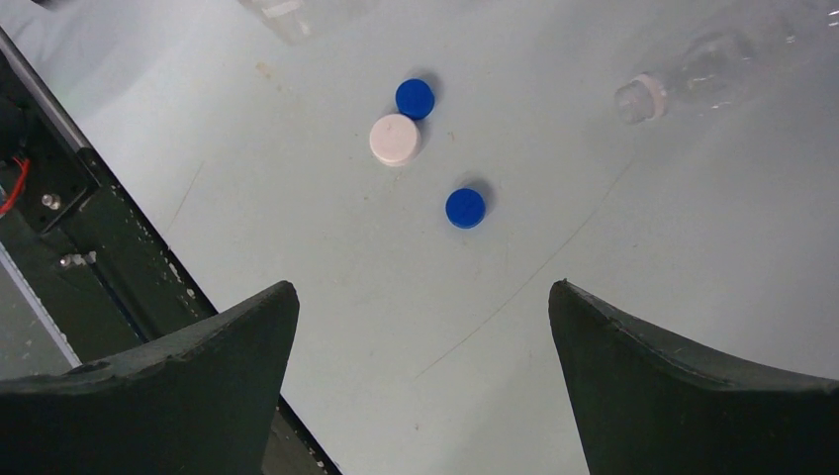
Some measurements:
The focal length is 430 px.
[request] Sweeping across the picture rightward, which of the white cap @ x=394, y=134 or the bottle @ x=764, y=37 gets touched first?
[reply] The white cap.
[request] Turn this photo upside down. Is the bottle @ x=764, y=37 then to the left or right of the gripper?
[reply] Left.
